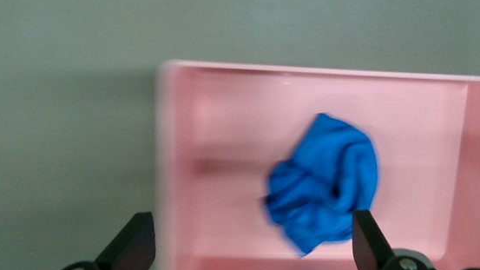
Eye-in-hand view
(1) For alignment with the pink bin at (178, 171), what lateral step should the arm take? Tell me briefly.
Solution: For the pink bin at (178, 171): 7.6 cm to the left.
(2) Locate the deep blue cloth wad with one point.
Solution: (325, 179)
